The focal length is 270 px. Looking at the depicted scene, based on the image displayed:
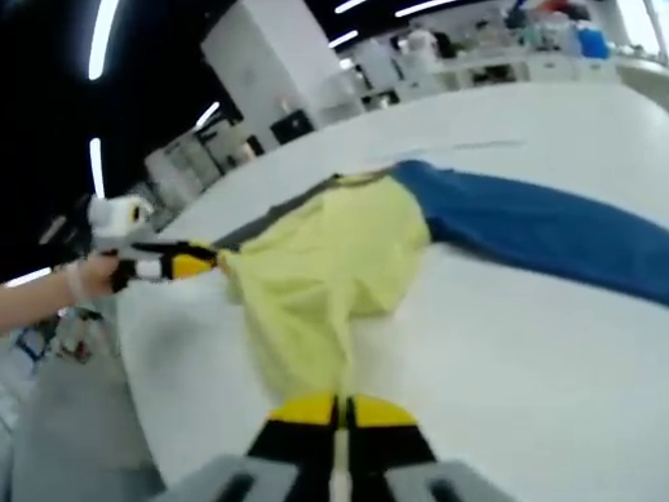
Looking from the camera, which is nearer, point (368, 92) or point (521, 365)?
point (521, 365)

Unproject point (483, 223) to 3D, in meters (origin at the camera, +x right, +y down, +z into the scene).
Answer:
(0.137, -0.027, 0.223)

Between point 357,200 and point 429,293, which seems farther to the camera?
point 357,200

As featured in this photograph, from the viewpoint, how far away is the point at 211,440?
16.7 centimetres

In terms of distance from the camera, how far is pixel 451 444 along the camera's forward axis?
0.105 m

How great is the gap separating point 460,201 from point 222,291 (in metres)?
0.332

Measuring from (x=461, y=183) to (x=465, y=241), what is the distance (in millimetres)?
113

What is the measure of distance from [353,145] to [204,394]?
657 mm

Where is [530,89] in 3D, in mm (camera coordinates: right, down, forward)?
(557, -479, 524)

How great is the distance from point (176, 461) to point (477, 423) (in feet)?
0.813

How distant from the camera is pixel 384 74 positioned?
2.059 m

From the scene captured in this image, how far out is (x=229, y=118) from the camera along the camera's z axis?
3201 mm

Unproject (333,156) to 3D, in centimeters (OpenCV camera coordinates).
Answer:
(-0.2, -24.3, 66.8)

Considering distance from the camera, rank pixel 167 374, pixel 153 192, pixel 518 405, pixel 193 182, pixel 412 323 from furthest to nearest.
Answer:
pixel 193 182, pixel 153 192, pixel 167 374, pixel 412 323, pixel 518 405

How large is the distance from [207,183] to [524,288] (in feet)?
22.390

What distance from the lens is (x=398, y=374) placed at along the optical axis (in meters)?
0.153

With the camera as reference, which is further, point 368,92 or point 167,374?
point 368,92

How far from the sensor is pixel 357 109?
2.829 m

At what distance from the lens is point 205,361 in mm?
255

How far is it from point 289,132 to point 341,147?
86.73 inches

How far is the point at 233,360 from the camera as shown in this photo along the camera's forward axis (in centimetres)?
23.7

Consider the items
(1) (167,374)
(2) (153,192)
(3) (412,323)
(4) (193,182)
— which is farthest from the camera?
(4) (193,182)

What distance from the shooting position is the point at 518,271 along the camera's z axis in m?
0.167
